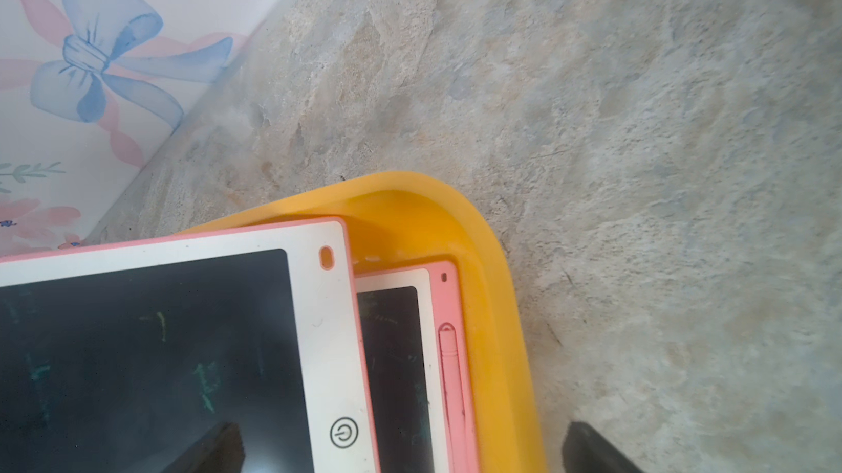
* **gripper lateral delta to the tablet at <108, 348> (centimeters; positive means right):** -12.5
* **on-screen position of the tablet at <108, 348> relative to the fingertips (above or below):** above
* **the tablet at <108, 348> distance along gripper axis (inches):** 1.8
